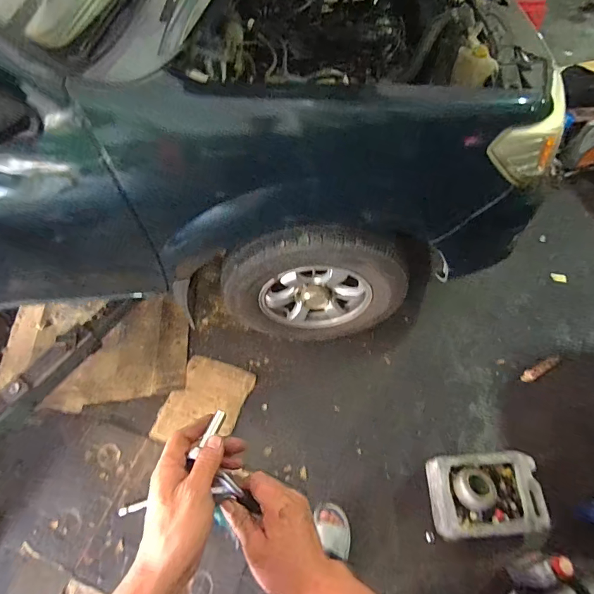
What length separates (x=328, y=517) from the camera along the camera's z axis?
133.6 centimetres

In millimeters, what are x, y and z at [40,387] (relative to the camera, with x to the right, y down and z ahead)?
(-959, 339, 1501)

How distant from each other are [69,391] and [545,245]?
2.303 metres

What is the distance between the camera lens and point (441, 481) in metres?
1.281

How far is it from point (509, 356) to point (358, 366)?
654 millimetres

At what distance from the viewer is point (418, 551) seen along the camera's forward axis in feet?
4.265

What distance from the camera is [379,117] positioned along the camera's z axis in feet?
4.215

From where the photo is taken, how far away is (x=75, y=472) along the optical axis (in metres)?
1.517

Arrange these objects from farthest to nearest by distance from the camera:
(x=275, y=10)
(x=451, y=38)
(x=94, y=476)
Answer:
1. (x=94, y=476)
2. (x=275, y=10)
3. (x=451, y=38)

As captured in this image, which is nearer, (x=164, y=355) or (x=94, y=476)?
(x=94, y=476)

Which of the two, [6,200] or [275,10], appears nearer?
[275,10]

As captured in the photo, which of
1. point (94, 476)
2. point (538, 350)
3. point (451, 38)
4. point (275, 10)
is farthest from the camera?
point (538, 350)

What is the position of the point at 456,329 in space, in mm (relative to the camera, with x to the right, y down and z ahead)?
(711, 147, 1733)

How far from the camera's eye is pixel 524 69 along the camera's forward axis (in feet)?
3.423

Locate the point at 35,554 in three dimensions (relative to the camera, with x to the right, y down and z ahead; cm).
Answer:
(-89.9, 88.9, 139.1)

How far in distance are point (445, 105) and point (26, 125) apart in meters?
1.114

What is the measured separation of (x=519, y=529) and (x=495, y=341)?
0.738m

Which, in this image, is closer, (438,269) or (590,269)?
(438,269)

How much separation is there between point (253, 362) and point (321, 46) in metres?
1.224

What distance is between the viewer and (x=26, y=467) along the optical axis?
1.511 meters

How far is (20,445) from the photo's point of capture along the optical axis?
153.4 cm

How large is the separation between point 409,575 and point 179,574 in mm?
1210

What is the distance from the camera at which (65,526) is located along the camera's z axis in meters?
1.404
